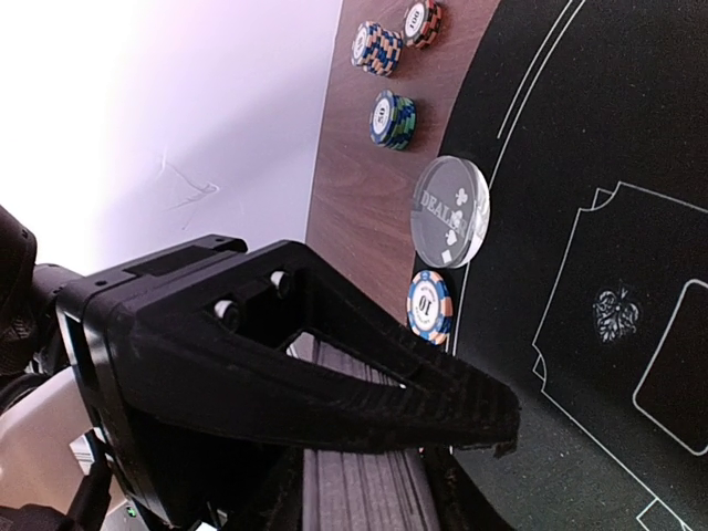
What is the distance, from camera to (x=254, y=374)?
6.2 centimetres

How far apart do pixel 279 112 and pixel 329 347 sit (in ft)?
1.534

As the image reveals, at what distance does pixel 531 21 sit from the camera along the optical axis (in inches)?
5.41

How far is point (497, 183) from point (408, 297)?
9.0 centimetres

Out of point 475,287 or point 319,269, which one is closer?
point 319,269

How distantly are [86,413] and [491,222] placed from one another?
175 millimetres

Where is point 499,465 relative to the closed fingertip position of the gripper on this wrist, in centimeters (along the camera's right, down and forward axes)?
(6.4, 4.1, 5.9)

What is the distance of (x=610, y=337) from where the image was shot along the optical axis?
10.8cm

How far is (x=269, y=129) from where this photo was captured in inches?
19.62

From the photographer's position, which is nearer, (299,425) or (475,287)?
(299,425)

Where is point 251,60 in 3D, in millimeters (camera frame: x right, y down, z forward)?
(-150, -280, 456)

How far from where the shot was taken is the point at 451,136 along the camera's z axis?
0.657 feet

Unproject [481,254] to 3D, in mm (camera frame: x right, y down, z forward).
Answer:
(59, -4, 176)

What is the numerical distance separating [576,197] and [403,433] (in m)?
0.110

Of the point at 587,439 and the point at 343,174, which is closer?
the point at 587,439

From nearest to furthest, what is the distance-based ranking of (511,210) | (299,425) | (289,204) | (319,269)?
(299,425), (319,269), (511,210), (289,204)

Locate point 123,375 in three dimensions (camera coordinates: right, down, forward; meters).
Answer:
(-0.046, 0.022, 0.061)

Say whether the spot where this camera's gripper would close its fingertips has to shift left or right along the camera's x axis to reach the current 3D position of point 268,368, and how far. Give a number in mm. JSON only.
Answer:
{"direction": "left", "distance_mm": 18}

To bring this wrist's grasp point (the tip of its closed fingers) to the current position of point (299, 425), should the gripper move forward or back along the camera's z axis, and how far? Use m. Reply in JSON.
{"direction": "back", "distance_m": 0.028}

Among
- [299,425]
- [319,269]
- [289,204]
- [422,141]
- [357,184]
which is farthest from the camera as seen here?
[289,204]

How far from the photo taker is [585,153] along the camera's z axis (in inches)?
4.68

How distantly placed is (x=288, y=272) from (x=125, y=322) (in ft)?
0.152

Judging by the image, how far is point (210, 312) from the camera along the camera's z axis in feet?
0.243

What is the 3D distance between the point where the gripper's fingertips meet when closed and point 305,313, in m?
0.045

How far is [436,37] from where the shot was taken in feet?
0.716

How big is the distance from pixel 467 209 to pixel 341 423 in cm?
13.7

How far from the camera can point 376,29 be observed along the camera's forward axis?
25.7 cm
